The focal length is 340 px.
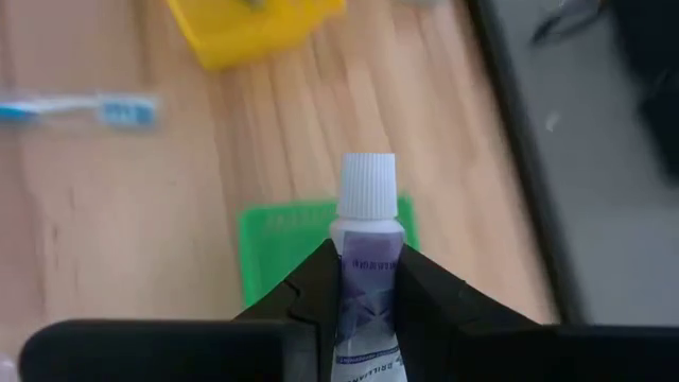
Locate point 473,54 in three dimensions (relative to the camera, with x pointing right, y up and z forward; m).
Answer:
(0.141, 0.142, 0.352)

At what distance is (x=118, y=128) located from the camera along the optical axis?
22.9cm

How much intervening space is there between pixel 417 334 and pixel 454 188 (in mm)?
257

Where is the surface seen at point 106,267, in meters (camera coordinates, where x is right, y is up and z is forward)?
(-0.143, -0.047, 0.213)

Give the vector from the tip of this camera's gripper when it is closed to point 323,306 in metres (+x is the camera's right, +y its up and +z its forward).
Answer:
(-0.013, -0.003, -0.043)

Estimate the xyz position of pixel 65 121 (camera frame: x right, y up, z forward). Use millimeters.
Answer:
(-174, 46, 219)

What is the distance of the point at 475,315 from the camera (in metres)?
0.06

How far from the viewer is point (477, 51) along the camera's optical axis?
0.35 meters

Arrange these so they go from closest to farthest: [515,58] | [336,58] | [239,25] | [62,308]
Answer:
[62,308]
[239,25]
[336,58]
[515,58]

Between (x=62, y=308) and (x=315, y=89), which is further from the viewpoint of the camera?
(x=315, y=89)

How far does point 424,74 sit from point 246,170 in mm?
192

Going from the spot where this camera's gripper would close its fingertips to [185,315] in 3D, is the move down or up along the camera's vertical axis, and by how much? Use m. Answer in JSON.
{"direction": "down", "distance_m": 0.061}

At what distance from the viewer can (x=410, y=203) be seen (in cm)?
22.9

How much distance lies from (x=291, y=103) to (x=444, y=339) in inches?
9.45

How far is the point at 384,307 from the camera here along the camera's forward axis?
0.291 feet

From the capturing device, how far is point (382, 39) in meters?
0.32

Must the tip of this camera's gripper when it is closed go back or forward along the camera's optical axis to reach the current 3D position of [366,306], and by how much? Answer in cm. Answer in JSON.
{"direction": "back", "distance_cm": 2.1}

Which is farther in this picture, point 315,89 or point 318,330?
point 315,89

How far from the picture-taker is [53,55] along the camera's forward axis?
0.22 m

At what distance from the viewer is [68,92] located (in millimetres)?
223

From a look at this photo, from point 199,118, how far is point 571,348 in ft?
0.84

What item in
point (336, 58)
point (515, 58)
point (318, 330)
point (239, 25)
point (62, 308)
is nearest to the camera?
point (318, 330)

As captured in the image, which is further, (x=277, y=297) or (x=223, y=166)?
(x=223, y=166)

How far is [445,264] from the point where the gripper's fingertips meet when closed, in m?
0.21

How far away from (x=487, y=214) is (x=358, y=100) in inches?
6.31

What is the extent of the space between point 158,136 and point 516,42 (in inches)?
14.01

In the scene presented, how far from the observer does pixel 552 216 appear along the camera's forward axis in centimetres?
32.7
